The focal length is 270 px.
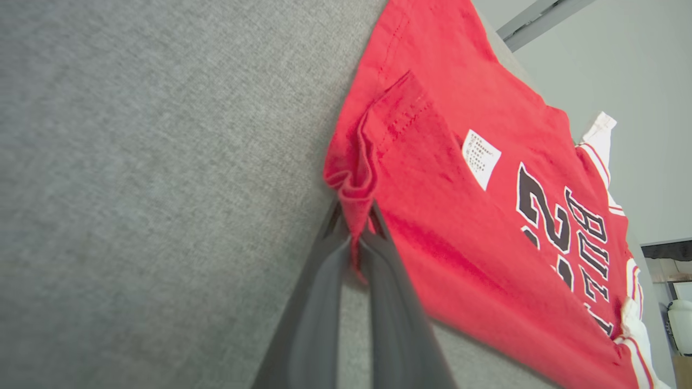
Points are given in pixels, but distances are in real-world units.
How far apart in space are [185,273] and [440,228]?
0.106 m

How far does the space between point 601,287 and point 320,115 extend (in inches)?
11.35

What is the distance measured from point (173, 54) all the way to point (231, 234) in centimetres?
6.7

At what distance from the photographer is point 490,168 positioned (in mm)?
173

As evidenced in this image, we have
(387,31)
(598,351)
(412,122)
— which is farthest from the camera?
(598,351)

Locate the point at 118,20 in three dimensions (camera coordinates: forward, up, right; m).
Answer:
(0.085, 0.055, -0.077)

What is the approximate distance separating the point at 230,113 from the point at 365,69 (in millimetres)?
73

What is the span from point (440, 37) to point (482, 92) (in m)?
0.051

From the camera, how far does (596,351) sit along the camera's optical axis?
173 millimetres

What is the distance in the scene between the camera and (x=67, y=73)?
0.075 metres

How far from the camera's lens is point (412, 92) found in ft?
0.438

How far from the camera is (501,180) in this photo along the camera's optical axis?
0.177 metres

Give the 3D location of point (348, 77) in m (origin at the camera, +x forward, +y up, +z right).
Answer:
(0.130, 0.053, 0.002)

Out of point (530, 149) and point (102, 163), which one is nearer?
point (102, 163)

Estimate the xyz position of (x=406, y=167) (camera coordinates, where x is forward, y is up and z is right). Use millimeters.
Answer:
(125, 8, 29)

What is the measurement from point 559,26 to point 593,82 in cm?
18.8

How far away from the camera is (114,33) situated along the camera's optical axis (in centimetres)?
8.4

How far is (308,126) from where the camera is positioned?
11.2 cm

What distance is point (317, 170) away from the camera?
0.358 feet

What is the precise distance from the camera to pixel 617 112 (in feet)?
2.254

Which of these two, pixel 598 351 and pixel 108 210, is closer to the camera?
pixel 108 210

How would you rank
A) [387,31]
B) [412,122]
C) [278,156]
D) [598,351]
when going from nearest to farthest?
[278,156]
[412,122]
[387,31]
[598,351]

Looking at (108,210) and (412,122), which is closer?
(108,210)
